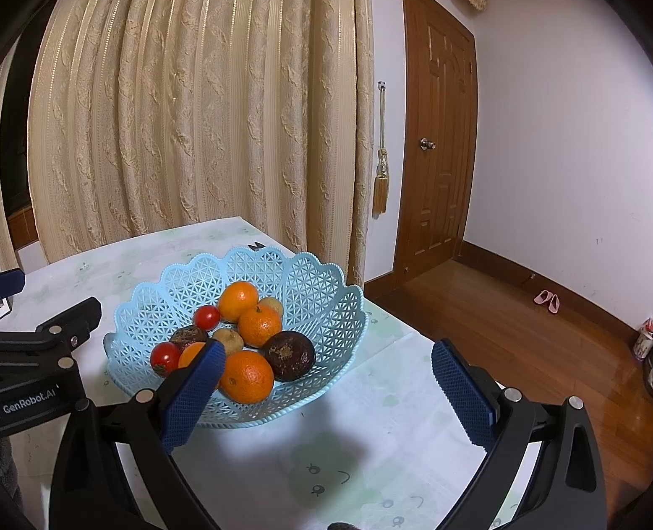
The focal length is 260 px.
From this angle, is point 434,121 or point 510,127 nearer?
point 434,121

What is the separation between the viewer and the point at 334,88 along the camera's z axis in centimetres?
73.2

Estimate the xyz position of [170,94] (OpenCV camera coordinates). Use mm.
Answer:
(-427, -470, 496)

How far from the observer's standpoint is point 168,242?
0.433 meters

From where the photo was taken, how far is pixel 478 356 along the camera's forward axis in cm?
114.0

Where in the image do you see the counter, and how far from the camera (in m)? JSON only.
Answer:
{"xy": [371, 435], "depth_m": 0.144}

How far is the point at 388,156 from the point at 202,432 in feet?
4.354

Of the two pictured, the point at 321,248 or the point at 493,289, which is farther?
the point at 493,289

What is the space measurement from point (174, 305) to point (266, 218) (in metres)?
0.653

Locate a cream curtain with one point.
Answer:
(195,120)

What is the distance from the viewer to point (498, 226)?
1.821 m

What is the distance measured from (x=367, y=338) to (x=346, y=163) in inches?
30.64

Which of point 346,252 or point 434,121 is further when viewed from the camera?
point 434,121

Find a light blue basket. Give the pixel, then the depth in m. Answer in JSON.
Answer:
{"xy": [287, 280], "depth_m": 0.269}

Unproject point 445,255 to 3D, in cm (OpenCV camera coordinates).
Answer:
(100.7, -7.9, 202.6)

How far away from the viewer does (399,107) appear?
112.4 centimetres

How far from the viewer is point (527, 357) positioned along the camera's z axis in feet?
3.521

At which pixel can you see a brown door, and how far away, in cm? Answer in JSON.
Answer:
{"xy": [438, 154], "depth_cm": 147.7}

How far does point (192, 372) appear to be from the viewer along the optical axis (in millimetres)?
76

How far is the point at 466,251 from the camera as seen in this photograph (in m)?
2.131

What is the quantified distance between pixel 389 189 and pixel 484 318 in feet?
3.348
